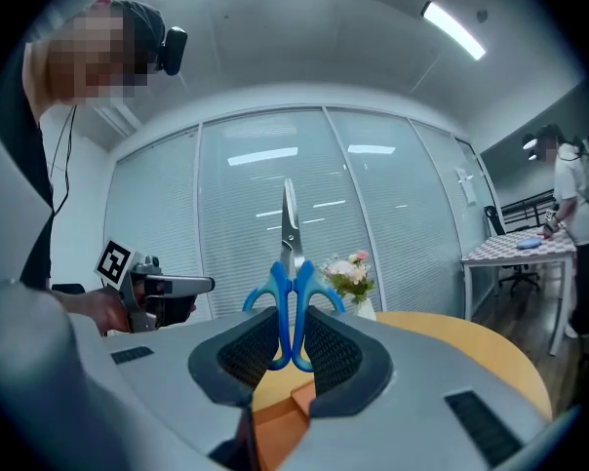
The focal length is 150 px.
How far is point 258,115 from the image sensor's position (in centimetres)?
103.2

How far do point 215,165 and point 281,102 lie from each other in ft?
2.751

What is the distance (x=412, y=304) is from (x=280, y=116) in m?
1.824

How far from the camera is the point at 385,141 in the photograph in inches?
42.85

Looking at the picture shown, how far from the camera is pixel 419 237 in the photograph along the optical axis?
3.126ft

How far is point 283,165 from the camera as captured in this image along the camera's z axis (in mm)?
960

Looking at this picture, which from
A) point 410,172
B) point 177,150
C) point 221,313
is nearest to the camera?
point 221,313

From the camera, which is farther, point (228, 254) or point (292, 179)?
point (292, 179)

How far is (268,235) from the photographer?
0.875m

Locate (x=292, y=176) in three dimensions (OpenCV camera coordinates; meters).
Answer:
(-0.016, -0.401, 0.951)

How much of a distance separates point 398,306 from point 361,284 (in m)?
0.790

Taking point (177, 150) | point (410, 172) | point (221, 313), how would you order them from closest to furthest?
1. point (221, 313)
2. point (177, 150)
3. point (410, 172)

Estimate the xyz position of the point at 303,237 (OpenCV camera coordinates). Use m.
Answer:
(0.056, 0.012, 0.892)

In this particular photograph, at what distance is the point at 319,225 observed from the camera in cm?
90.9

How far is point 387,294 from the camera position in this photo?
2.824 ft

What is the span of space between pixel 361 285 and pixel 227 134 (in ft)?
4.378

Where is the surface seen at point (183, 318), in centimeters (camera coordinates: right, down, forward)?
(-21.2, 16.0, 22.0)

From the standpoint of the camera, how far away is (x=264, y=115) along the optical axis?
1037 mm

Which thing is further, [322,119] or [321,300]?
[322,119]

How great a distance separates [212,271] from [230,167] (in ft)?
2.337

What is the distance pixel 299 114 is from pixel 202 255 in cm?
135.0

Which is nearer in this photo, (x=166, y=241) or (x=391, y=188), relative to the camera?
(x=166, y=241)

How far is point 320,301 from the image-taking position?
0.837 meters
